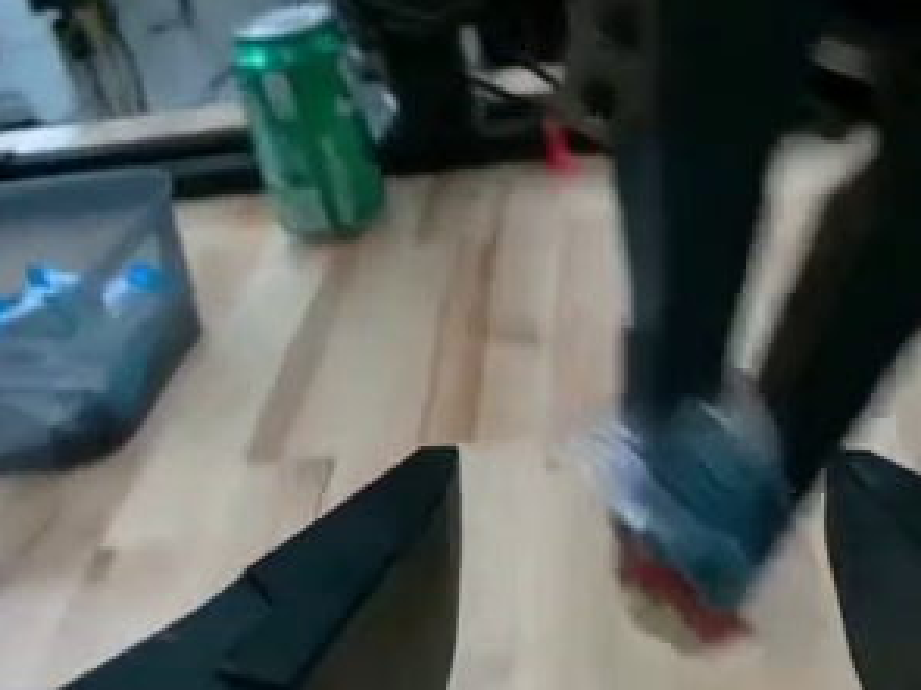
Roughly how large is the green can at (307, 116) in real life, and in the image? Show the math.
Actual size: about 12.5 cm
Opposite edges: (281, 12), (337, 236)
Apparent size = sqrt((337 - 281)^2 + (236 - 12)^2) = 231 px
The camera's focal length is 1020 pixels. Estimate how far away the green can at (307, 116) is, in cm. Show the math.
Distance = focal length * actual size / apparent size = 1020 * 12.5 / 231 = 55.2 cm
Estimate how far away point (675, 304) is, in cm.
12.6
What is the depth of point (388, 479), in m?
0.10
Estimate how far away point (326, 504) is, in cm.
39.7
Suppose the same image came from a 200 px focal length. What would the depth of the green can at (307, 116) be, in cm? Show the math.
Distance = focal length * actual size / apparent size = 200 * 12.5 / 231 = 10.8 cm
